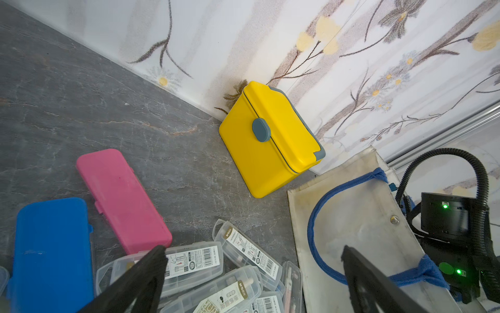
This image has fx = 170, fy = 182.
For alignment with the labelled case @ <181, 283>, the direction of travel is left.
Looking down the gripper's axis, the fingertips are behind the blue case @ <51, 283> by 0.031 m.
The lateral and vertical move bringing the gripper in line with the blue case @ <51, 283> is 0.186 m to the left and 0.082 m down.
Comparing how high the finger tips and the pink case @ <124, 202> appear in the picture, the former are lower.
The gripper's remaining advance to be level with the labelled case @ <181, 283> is 0.054 m.
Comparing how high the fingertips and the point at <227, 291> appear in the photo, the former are higher.
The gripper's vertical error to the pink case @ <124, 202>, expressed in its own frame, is 0.066 m down.
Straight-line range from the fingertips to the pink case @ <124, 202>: 0.214 m.
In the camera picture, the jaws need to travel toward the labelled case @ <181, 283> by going down.
